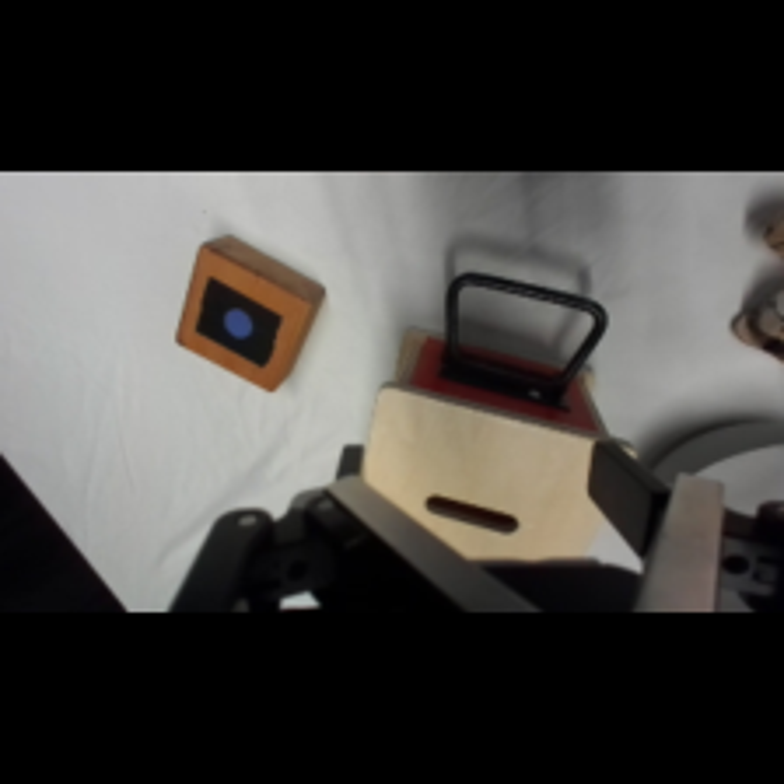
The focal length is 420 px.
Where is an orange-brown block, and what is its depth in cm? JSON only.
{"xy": [250, 313], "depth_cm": 32.0}
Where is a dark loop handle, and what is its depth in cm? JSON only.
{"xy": [460, 365], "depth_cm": 29.0}
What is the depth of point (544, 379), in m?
0.28
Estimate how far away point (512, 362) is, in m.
0.32
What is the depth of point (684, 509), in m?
0.10
